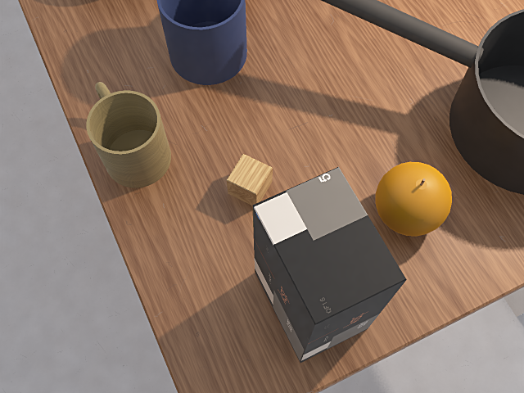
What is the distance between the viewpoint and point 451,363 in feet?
4.563

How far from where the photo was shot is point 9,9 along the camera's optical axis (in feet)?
5.946

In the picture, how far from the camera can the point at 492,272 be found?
1.935ft

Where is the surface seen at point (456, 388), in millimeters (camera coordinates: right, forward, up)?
(444, 1368, -438)

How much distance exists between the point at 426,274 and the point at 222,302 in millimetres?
202

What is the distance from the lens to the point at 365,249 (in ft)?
1.381

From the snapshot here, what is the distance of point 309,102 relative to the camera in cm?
66.9

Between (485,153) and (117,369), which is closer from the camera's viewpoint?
(485,153)

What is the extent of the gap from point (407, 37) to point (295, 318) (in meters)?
0.302

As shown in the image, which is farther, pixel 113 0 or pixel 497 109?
pixel 113 0

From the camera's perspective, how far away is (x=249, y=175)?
1.951 ft

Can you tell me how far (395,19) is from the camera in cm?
58.0

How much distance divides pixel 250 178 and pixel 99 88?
176 millimetres

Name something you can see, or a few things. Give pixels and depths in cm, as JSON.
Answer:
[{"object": "box", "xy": [322, 263], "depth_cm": 41.7}, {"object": "cube", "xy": [250, 180], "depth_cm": 59.3}]

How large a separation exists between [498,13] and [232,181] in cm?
39.5

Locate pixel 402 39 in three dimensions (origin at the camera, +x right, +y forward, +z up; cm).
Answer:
(16.5, 70.5, 18.4)

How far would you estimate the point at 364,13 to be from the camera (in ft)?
1.910

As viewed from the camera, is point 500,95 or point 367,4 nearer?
point 367,4
